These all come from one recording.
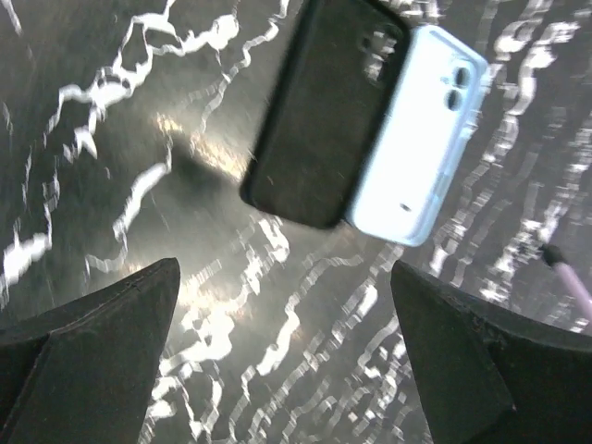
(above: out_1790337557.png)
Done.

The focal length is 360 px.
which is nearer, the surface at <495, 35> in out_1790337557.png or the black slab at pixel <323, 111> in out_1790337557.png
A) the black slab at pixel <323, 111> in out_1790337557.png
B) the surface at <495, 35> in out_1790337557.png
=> A) the black slab at pixel <323, 111> in out_1790337557.png
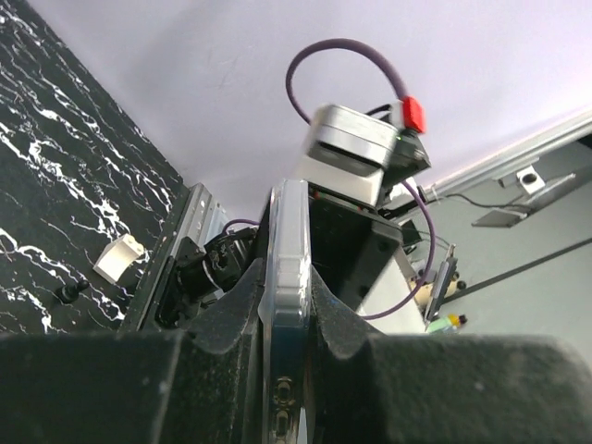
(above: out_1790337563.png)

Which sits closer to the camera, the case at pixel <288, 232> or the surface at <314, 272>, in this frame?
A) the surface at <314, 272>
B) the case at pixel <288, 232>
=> B) the case at pixel <288, 232>
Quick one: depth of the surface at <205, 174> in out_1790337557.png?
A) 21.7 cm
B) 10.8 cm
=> A) 21.7 cm
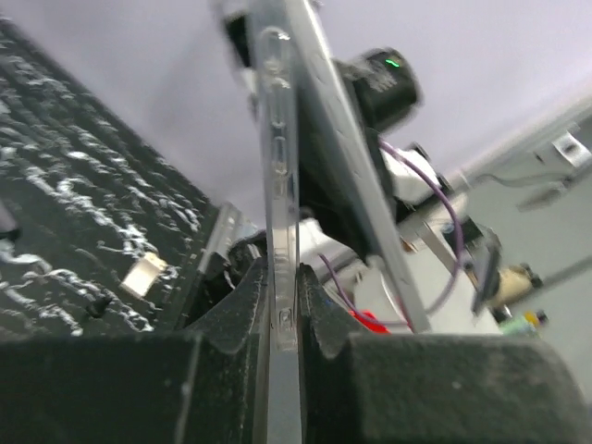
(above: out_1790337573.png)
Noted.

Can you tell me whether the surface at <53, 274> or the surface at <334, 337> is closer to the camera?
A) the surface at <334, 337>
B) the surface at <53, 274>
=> A) the surface at <334, 337>
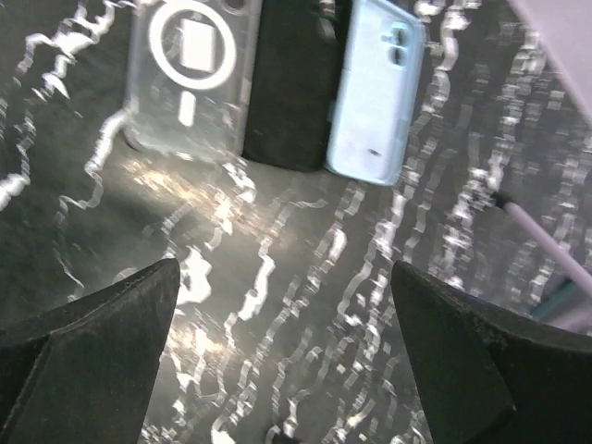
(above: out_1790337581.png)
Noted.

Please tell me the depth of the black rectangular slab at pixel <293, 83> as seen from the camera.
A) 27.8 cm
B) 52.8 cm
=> A) 27.8 cm
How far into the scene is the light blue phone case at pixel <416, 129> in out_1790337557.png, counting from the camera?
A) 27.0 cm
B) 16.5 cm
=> A) 27.0 cm
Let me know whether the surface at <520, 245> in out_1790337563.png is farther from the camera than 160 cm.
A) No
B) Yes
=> B) Yes
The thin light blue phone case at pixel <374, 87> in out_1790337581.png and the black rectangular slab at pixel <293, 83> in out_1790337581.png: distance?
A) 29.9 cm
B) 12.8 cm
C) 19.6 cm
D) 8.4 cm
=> D) 8.4 cm
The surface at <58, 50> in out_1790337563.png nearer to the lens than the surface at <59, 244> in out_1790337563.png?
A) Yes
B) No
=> B) No
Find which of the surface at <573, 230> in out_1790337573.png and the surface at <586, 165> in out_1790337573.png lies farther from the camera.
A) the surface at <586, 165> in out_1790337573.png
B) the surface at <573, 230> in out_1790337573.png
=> B) the surface at <573, 230> in out_1790337573.png
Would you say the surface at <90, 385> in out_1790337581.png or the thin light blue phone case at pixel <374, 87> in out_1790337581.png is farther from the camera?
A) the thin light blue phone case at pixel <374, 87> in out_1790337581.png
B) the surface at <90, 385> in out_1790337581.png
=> A) the thin light blue phone case at pixel <374, 87> in out_1790337581.png
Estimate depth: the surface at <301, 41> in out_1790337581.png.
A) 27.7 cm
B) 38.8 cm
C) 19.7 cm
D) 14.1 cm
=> A) 27.7 cm
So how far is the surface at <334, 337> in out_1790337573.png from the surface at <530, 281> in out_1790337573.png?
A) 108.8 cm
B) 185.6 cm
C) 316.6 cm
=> C) 316.6 cm
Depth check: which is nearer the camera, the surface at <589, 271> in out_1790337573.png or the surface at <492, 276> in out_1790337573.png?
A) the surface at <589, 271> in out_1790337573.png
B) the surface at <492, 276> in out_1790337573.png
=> B) the surface at <492, 276> in out_1790337573.png
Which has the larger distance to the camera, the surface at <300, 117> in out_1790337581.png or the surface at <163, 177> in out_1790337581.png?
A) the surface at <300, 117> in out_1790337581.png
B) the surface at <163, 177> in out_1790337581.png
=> A) the surface at <300, 117> in out_1790337581.png
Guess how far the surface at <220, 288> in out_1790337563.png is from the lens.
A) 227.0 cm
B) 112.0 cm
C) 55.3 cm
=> C) 55.3 cm
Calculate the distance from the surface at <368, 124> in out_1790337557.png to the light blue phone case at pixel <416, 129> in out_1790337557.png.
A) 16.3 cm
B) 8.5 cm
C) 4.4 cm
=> C) 4.4 cm
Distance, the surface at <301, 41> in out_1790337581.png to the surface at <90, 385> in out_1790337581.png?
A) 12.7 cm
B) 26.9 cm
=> B) 26.9 cm
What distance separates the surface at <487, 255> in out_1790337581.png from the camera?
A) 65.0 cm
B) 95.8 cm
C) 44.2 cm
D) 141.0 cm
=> C) 44.2 cm
